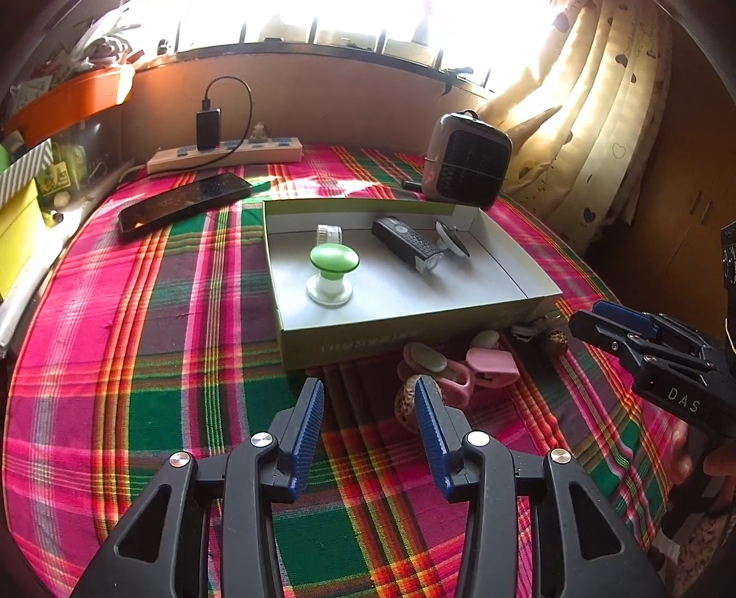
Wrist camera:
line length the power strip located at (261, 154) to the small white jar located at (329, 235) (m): 0.27
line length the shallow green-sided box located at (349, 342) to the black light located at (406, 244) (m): 0.12
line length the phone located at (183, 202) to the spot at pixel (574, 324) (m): 0.37
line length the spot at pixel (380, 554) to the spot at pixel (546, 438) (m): 0.13
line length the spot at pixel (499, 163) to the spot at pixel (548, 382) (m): 0.29
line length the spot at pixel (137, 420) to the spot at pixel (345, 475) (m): 0.12
